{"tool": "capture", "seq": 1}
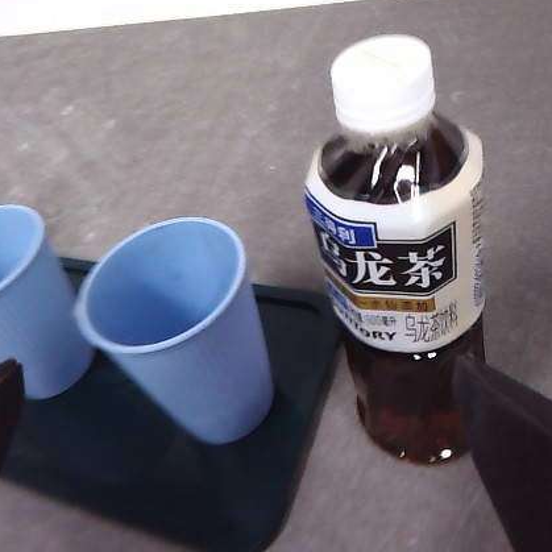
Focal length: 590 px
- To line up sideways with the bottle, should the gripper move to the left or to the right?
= right
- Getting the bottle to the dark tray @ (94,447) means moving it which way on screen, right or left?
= left
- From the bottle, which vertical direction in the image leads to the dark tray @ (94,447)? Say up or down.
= down
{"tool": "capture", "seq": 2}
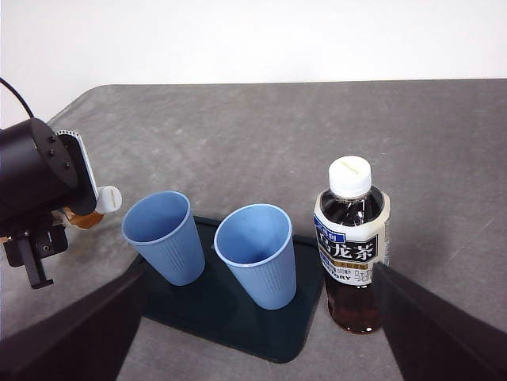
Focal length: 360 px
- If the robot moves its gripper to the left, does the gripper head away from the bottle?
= yep
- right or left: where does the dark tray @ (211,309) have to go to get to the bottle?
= right
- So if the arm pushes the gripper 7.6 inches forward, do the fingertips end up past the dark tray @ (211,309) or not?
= nope
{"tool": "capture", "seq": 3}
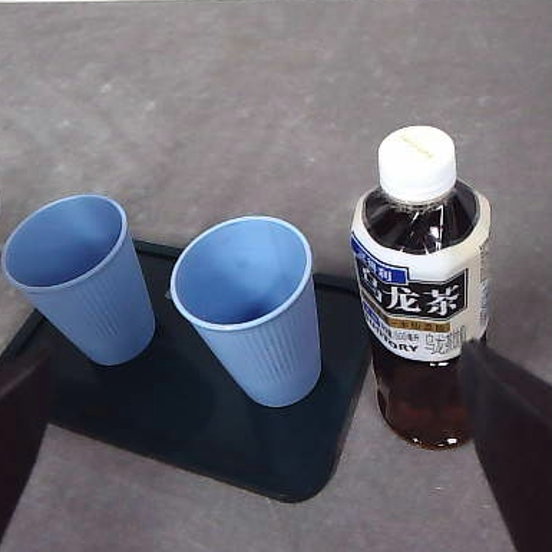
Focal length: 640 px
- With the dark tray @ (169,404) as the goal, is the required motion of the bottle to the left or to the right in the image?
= left
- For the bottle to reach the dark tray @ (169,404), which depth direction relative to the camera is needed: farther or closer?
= farther
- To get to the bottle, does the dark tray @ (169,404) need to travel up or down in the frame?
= up
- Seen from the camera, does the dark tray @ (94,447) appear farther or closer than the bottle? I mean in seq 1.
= farther
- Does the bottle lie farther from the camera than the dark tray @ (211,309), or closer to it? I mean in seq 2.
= closer
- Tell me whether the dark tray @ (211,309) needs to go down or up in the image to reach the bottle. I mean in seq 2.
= up
